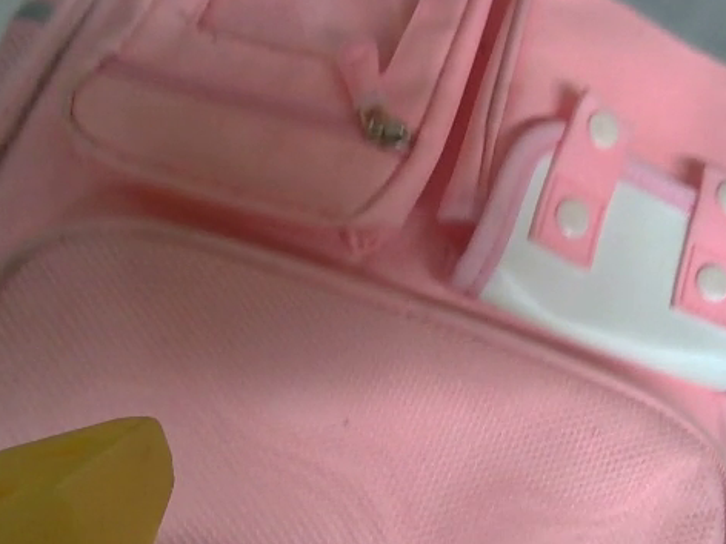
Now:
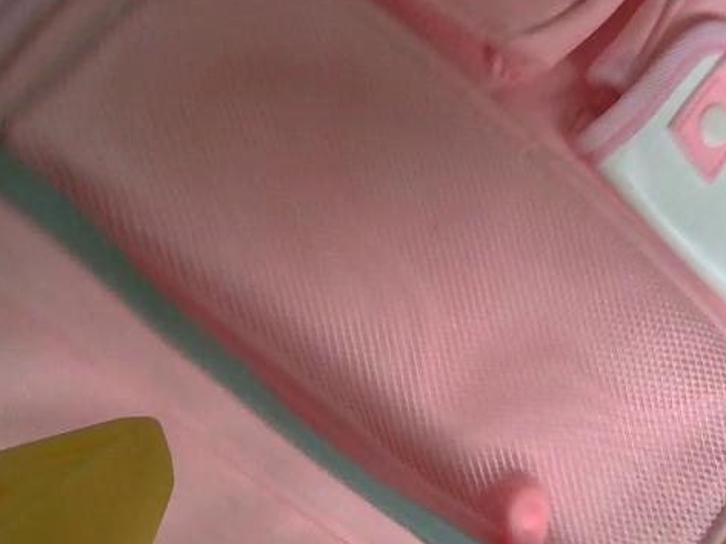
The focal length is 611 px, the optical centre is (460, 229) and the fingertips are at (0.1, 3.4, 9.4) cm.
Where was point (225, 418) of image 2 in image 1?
out of view
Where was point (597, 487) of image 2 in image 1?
out of view
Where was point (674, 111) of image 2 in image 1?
[529, 220]
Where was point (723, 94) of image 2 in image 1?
[568, 187]
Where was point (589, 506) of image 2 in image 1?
out of view
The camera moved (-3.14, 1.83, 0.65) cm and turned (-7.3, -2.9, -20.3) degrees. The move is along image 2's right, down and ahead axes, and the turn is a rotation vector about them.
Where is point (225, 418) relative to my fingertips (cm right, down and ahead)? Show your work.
Same point in image 1: out of view, so can't triangulate
Depth ≈ 14.6 cm
Right of the camera = (x - centre x) * depth / focal length = (225 - 460) * 14.6 / 611 = -5.6 cm
Down from the camera = (y - centre y) * depth / focal length = (418 - 229) * 14.6 / 611 = 4.5 cm
From the fingertips = (right, down, depth) - fingertips = (-5.6, 4.5, 14.6) - (0.1, 3.4, 9.4) = (-5.7, 1.1, 5.2) cm
Between the fingers? no
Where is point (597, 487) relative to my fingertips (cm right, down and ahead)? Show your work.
Same point in image 1: out of view, so can't triangulate
Depth ≈ 17.6 cm
Right of the camera = (x - centre x) * depth / focal length = (597 - 460) * 17.6 / 611 = 3.9 cm
Down from the camera = (y - centre y) * depth / focal length = (487 - 229) * 17.6 / 611 = 7.4 cm
From the fingertips = (right, down, depth) - fingertips = (3.9, 7.4, 17.6) - (0.1, 3.4, 9.4) = (3.8, 4.0, 8.2) cm
Between the fingers? no
